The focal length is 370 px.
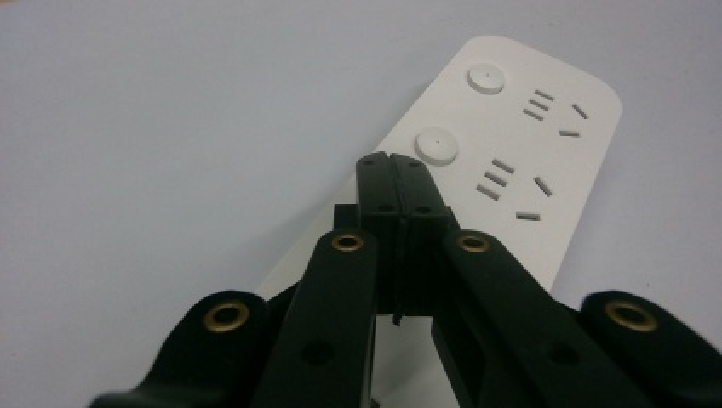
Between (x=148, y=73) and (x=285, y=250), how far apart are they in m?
0.121

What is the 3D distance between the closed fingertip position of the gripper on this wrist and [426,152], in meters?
0.029

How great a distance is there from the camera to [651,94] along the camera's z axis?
0.196 metres

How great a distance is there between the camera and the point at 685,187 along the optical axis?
0.545 feet

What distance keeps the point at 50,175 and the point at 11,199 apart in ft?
0.050

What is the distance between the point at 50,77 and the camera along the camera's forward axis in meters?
0.178

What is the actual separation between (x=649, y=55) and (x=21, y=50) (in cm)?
34.1

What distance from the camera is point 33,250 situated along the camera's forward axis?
0.134 m

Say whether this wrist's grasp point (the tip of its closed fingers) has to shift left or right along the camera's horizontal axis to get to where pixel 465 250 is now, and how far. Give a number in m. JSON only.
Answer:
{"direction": "right", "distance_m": 0.017}

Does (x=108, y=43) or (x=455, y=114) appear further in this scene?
(x=108, y=43)

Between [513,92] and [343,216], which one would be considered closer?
[343,216]

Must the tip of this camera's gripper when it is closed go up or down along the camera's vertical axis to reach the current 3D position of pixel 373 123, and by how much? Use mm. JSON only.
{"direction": "up", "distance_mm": 34}

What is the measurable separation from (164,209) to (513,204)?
0.426 ft

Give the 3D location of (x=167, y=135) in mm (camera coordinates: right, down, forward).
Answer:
(-86, -31, 164)

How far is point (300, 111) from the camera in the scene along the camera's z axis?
0.576 feet

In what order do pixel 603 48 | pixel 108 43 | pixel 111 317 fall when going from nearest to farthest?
pixel 111 317 < pixel 108 43 < pixel 603 48

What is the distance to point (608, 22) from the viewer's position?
0.227 metres

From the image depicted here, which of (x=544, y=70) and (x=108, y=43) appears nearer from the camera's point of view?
(x=544, y=70)

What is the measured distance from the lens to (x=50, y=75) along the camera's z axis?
179 mm

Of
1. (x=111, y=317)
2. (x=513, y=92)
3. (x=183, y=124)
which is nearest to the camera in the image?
(x=111, y=317)

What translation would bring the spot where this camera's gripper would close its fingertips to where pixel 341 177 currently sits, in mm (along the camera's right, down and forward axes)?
(-13, -7, 50)

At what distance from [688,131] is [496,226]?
147mm

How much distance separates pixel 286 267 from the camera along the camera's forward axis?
0.342 feet

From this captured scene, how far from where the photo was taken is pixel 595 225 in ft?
0.504

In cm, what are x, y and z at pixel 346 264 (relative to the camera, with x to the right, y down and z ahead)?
(-0.3, 1.1, 7.0)

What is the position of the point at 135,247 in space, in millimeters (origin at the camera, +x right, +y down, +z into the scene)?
(-84, 16, 137)

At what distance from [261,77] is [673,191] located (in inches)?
7.90
